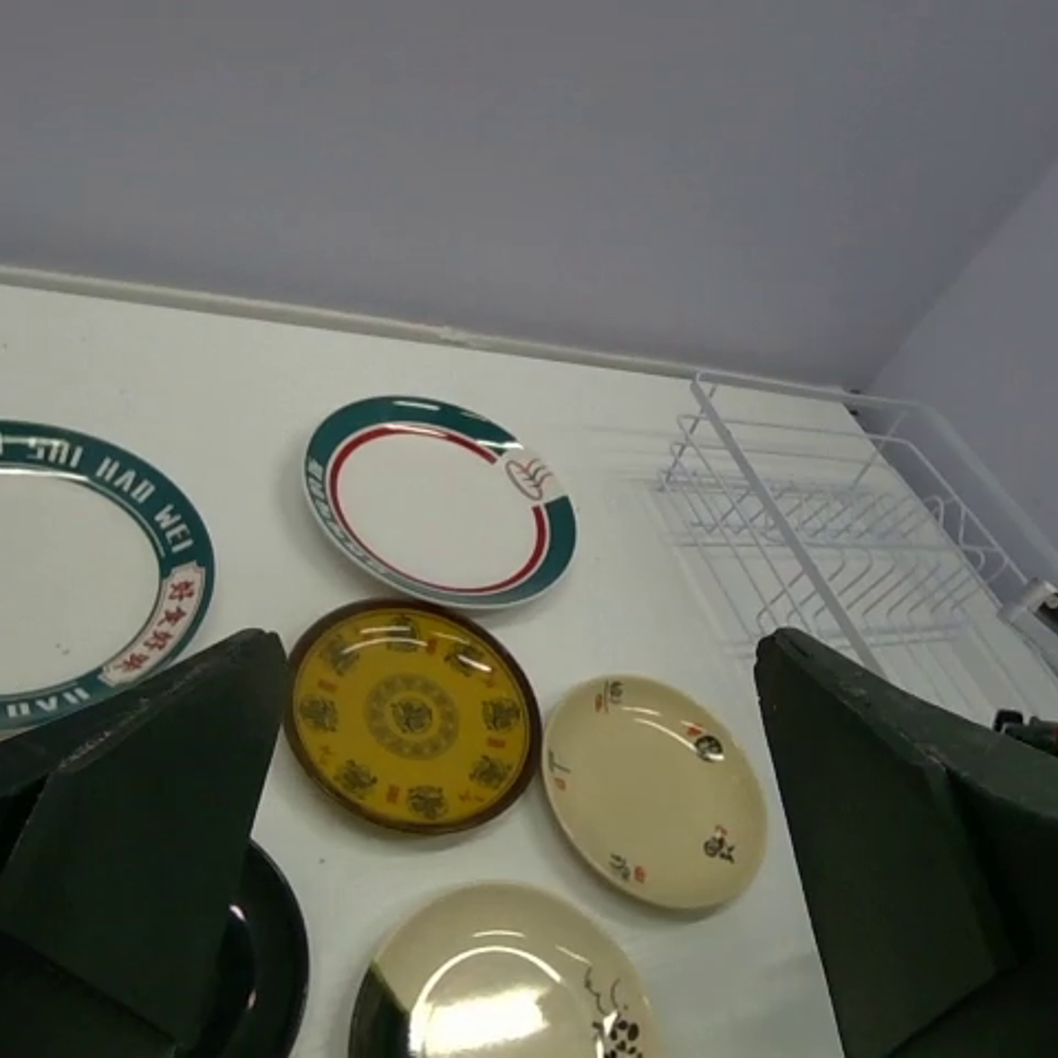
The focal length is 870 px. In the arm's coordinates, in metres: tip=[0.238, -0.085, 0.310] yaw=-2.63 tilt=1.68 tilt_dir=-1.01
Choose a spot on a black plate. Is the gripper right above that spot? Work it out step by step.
Black plate: pixel (261, 992)
Where the gripper would land: below the image
Error right in the image ≈ -0.001 m
Error up in the image ≈ 0.031 m
Image right, in the arm's axes = (cos(yaw), sin(yaw)) = (cos(-2.63), sin(-2.63)) = (-0.872, -0.490)
Image up, in the arm's axes = (-sin(yaw), cos(yaw)) = (0.490, -0.872)
Move = error right · image right + error up · image up = -0.001 · (-0.872, -0.490) + 0.031 · (0.490, -0.872) = (0.016, -0.027) m
Target = tip + move = (0.238, -0.085) + (0.016, -0.027) = (0.254, -0.112) m
Length of the move = √(0.016² + (-0.027)²) = 0.031 m
Lined up (within 0.02 m)? 0.031 ≥ 0.02, so no
